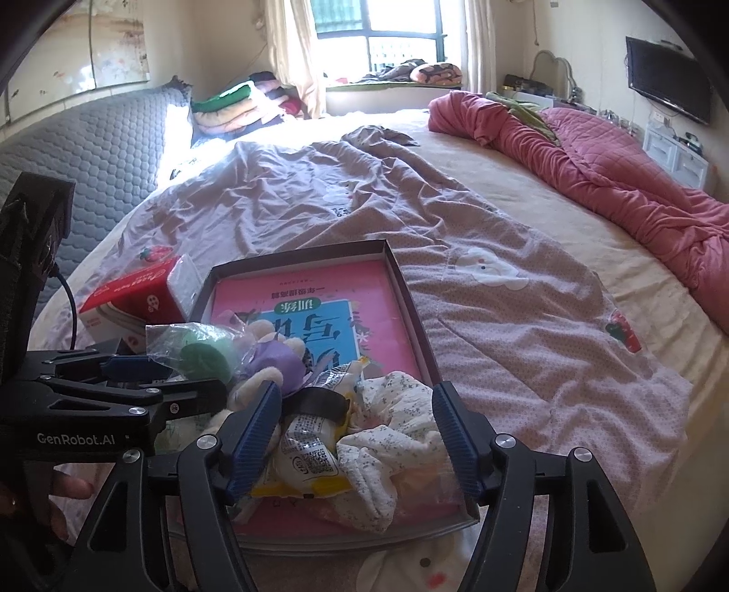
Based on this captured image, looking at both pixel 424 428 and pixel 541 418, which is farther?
pixel 541 418

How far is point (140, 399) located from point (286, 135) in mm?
1317

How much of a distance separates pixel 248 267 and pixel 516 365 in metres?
0.319

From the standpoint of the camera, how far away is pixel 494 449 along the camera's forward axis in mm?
70

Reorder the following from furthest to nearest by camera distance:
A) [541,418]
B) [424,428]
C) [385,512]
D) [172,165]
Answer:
[172,165]
[541,418]
[424,428]
[385,512]

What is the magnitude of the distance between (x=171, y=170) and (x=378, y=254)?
1.394m

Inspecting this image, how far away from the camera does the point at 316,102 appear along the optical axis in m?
1.980

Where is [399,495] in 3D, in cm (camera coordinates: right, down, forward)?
(2.4, 10.7, 13.8)

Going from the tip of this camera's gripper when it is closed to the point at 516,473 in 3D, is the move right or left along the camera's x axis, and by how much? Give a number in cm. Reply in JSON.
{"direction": "right", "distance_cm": 4.1}

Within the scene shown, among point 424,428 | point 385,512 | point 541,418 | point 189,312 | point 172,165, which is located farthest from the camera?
point 172,165

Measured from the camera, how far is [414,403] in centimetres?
14.6

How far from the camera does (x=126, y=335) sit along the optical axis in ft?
0.863

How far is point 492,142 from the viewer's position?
0.734m

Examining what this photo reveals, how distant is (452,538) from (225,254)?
1.537ft

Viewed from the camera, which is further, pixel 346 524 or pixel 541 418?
pixel 541 418

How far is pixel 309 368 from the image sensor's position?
0.800ft

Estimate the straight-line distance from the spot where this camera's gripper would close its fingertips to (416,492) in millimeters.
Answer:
79

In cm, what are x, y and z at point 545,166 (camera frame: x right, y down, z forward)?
(48.1, -37.7, 53.8)

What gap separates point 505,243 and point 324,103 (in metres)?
2.565

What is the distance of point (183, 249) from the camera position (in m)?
0.443

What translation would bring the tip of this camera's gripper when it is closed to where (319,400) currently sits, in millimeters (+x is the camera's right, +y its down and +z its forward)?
(-25, 16, 30)

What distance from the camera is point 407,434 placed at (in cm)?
12.8

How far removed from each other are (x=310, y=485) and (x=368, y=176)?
56.0 centimetres

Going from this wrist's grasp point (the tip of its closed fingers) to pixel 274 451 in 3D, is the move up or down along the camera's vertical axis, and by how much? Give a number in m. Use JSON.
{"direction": "down", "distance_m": 0.044}

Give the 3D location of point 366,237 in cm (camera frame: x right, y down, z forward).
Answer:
(0.9, -10.2, 37.6)

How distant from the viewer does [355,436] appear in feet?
0.454
